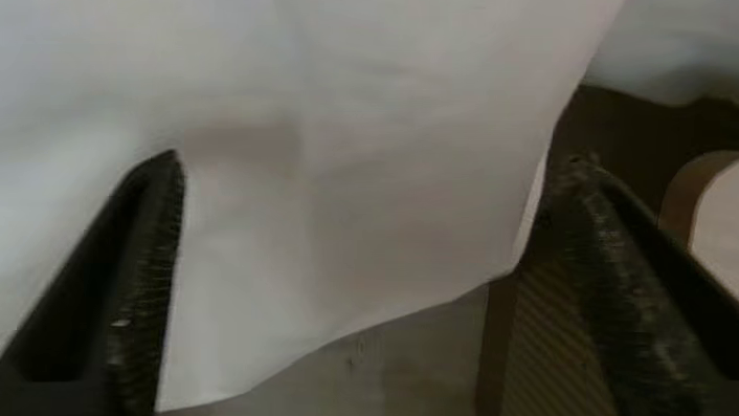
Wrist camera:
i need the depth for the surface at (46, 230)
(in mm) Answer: About 137 millimetres.
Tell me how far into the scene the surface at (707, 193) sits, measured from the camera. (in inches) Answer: About 8.8 inches.
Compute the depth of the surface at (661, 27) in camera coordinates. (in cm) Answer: About 20.3 centimetres.
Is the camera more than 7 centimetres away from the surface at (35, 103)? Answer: Yes.
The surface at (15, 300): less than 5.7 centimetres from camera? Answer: No.
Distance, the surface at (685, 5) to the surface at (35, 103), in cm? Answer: About 16.8 centimetres.
